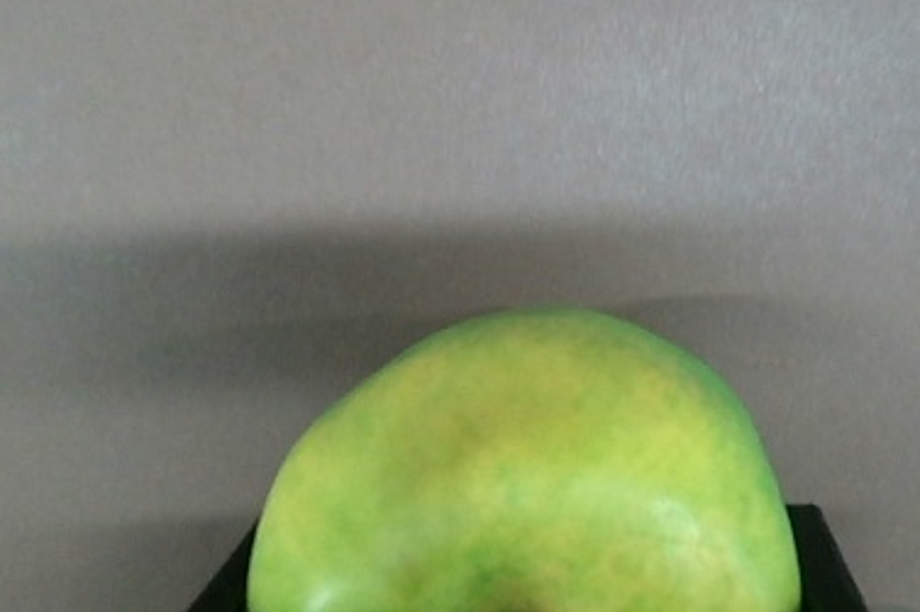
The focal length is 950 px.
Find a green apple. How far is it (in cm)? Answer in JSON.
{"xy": [525, 564], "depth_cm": 11.4}
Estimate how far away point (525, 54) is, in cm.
17.7
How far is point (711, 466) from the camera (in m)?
0.12
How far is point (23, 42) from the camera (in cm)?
17.7
